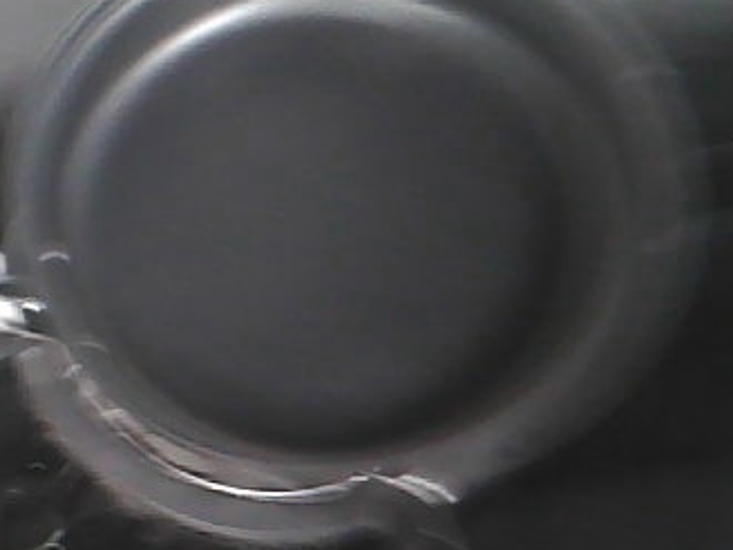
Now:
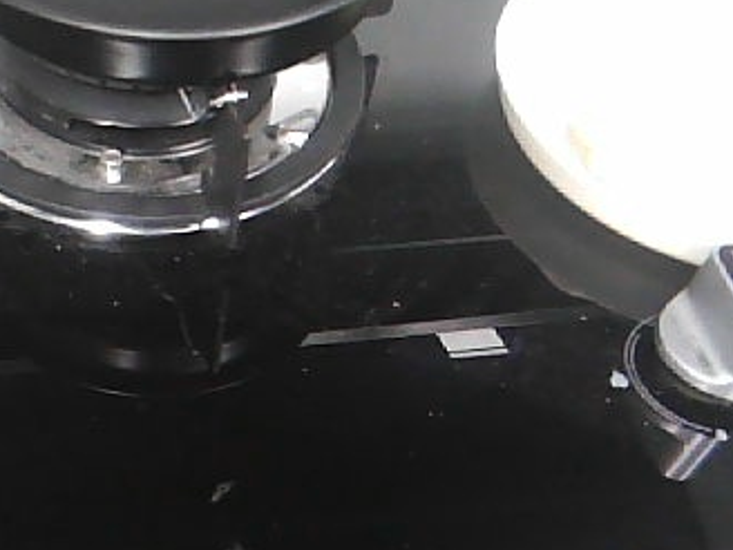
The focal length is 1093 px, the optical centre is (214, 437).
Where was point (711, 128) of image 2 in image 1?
out of view
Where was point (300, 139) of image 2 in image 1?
hidden
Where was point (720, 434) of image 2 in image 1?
out of view
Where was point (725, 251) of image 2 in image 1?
out of view
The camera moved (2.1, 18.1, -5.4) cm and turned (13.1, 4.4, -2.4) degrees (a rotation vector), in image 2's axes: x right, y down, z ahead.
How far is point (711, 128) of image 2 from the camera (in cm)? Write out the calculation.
In image 1: out of view, so can't triangulate
Estimated depth: about 43.3 cm
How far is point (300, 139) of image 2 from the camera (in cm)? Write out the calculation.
In image 1: hidden, so can't triangulate
Estimated depth: about 40.9 cm
